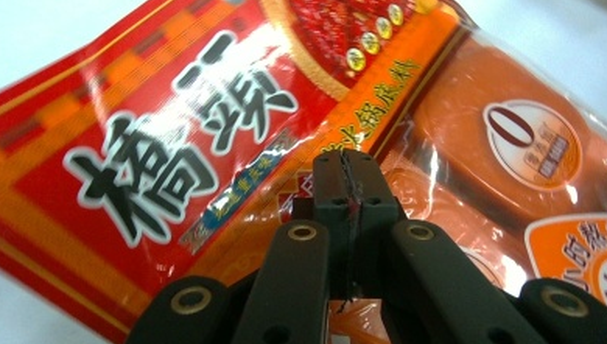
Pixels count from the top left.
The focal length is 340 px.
Need depth of point <259, 168> from the camera. (in cm) No need to be exact. Leave out the unit.

12

Which is more close to camera, point <561, 80> or point <31, 256>?

point <31, 256>

For this image, determine the depth of point <341, 291>. (in cm) No need to be exact. Leave out the unit.

8

How far does point <400, 237> lie from the point of view of this shot, in cm? No need to be exact. Leave out the unit.

7

Please tell me the depth of point <108, 277> as seen from the camera. (in cm) No need to be exact. Leave out the unit.

10

If I drew a straight line from point <400, 237> to point <259, 168>, how long would it be, in cm? No need to be exact. Leave out the unit.

6

